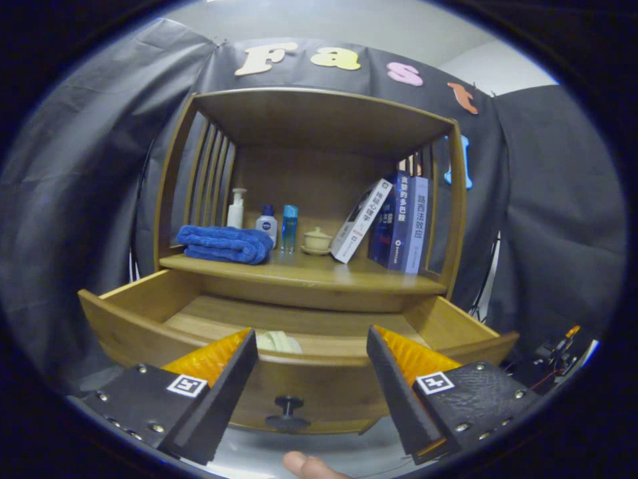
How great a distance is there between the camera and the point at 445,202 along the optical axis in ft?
2.489

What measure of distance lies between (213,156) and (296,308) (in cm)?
48.8

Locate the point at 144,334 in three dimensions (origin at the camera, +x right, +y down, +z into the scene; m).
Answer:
(-0.167, 0.102, 0.138)

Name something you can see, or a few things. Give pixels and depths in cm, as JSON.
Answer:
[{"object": "counter", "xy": [310, 274], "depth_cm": 37.8}, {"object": "drawer", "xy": [150, 303], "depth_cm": 26.7}]

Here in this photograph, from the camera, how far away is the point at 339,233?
632 mm

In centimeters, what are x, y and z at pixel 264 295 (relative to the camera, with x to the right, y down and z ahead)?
(-11.9, 14.1, 45.5)

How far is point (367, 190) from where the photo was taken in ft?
2.080

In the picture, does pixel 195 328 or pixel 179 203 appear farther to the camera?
pixel 179 203

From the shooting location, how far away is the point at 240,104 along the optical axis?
36.7 cm

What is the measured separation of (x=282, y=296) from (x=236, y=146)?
551 millimetres

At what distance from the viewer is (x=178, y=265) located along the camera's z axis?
319mm

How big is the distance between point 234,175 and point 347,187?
1.229ft

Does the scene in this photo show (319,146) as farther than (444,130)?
Yes

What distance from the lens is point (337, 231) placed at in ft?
2.286

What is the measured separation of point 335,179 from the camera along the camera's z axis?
684 mm

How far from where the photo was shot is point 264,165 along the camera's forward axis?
661 mm

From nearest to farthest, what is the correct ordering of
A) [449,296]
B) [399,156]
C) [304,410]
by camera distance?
[304,410], [449,296], [399,156]

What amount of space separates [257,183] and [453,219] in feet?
1.874
